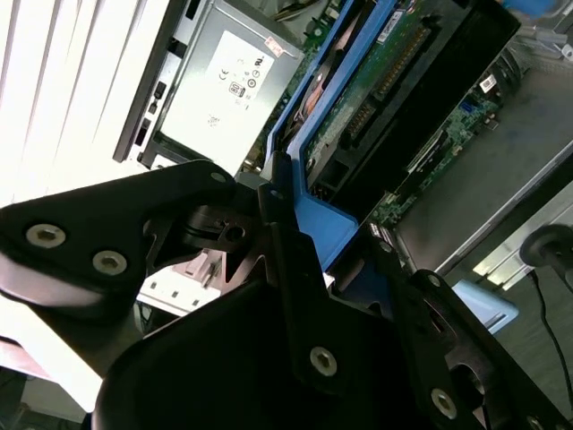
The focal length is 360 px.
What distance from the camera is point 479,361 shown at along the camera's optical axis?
9.7cm

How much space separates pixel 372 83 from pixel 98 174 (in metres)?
0.48

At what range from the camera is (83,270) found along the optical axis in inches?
2.54

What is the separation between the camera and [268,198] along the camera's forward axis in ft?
0.37

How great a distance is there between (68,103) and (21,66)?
6.1 centimetres

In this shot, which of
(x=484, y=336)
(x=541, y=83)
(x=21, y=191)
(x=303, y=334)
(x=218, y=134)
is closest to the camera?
(x=303, y=334)

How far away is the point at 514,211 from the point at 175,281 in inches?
19.92

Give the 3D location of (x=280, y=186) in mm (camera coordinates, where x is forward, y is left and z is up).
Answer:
(128, 2, 9)

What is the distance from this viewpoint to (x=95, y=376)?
0.06 meters

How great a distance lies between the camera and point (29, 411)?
6.854 ft

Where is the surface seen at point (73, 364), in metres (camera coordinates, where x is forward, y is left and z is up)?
(0.063, 0.038, -0.027)

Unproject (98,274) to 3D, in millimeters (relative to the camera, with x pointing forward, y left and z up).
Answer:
(66, 35, -12)

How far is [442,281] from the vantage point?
0.12 metres

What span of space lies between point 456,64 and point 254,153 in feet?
1.12

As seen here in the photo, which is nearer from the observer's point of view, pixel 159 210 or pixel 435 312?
pixel 159 210

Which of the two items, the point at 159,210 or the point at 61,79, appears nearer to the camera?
the point at 159,210

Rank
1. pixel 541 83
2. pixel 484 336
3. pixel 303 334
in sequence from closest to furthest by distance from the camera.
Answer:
pixel 303 334
pixel 484 336
pixel 541 83

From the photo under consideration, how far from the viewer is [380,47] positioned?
12.9cm

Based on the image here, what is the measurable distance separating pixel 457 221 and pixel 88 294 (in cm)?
40.5

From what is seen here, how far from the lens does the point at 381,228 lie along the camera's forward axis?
1.654 feet

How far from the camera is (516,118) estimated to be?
40.1 cm

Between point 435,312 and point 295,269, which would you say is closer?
point 295,269
